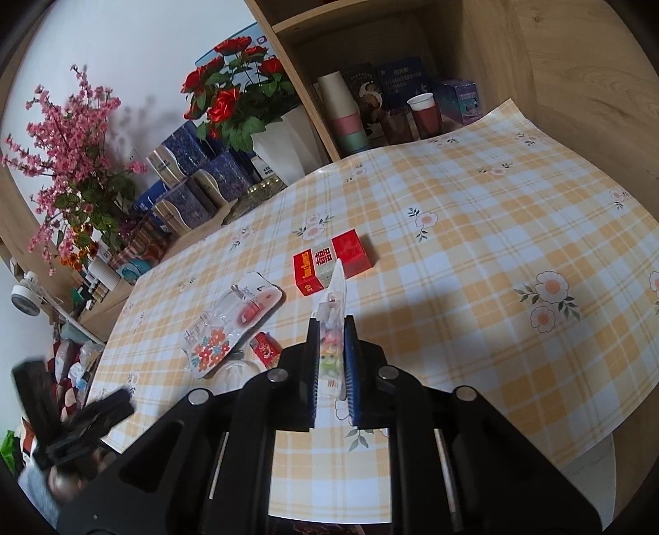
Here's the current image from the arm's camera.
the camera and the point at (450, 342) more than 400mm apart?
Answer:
No.
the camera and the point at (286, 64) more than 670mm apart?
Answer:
No.
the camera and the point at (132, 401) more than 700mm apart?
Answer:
No.
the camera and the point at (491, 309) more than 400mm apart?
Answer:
No.
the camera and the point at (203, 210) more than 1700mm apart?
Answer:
No.
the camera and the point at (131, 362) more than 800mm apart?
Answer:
No.
